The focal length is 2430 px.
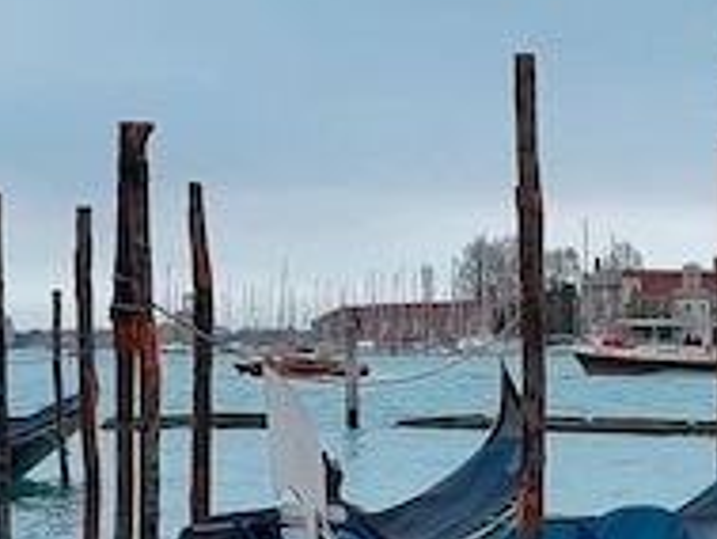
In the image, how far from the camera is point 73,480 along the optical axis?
75.0 feet

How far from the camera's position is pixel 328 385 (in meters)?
48.5

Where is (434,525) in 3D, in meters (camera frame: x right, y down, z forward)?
(0.31, 1.07, 10.11)

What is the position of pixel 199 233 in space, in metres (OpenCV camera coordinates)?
(-0.63, -0.14, 9.84)

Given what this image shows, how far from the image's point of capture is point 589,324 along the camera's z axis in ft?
257

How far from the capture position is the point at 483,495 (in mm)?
10309

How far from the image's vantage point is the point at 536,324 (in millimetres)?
8118

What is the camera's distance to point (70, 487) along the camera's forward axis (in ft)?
70.0

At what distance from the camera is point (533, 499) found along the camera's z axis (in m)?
7.48

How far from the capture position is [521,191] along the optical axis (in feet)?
25.7

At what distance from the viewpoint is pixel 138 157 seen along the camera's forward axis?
8.36 meters
